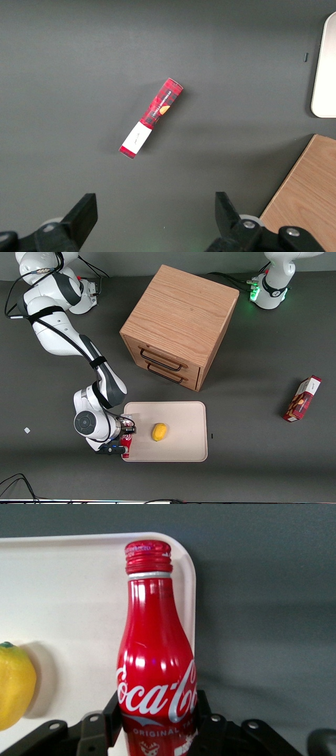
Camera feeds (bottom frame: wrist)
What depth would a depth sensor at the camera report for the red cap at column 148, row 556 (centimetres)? 10.9
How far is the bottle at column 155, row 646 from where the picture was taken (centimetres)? 11.1
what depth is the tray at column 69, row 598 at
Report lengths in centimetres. 18.0
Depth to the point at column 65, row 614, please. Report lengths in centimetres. 18.3
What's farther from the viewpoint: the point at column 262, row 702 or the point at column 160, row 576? point at column 262, row 702
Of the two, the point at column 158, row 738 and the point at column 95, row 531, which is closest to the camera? point at column 158, row 738
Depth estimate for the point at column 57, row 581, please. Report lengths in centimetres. 17.9
